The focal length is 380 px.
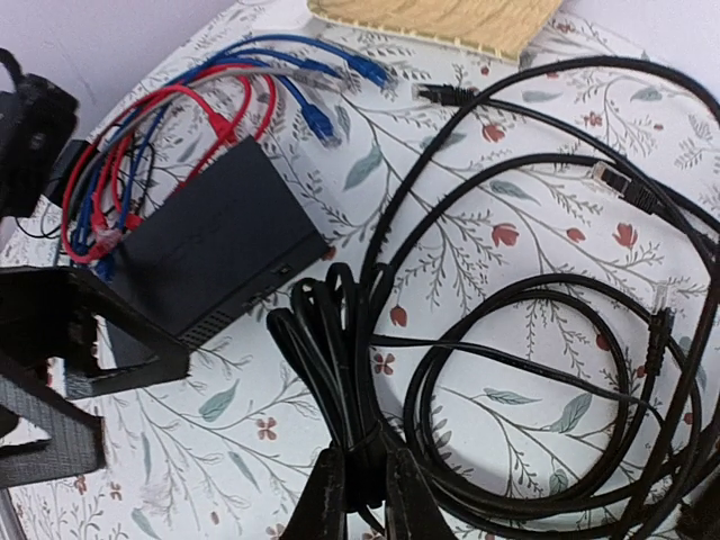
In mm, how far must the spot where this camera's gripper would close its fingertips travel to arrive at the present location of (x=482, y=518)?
103

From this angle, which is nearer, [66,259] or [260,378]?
[260,378]

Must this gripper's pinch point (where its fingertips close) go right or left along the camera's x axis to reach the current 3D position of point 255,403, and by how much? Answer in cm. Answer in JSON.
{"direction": "left", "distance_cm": 6.2}

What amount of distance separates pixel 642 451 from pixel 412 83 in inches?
10.98

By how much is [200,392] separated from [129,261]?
0.10 m

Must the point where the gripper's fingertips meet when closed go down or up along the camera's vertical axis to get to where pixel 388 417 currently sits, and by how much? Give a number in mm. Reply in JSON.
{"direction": "down", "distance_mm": 24}

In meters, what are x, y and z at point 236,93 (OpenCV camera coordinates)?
(-0.113, -0.156, 0.309)

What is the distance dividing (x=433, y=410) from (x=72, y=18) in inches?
21.47

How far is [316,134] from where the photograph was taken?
0.25 metres

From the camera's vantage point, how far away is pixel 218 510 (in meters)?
0.18

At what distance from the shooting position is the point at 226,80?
1.063 ft

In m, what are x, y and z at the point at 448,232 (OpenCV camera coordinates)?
(0.049, -0.020, 0.213)

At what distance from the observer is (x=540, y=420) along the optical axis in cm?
16.5

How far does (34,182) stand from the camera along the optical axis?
4.34 inches

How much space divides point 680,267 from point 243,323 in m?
0.26

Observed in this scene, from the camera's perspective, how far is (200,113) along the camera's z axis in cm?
31.4

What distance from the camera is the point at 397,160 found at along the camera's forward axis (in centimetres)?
23.9

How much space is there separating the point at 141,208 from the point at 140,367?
0.19 meters

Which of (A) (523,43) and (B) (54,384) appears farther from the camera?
(B) (54,384)

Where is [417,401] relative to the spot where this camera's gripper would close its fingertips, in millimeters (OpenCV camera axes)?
(27, 14, 89)

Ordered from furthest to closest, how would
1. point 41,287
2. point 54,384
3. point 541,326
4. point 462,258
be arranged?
1. point 54,384
2. point 462,258
3. point 541,326
4. point 41,287

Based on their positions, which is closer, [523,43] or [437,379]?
[437,379]

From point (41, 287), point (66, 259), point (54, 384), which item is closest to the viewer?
point (41, 287)

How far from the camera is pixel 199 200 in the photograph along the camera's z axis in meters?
0.24

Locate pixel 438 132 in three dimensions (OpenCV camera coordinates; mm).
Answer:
(50, -89, 239)

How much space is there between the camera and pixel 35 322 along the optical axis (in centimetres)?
13.1

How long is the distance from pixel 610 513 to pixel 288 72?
35.6 cm
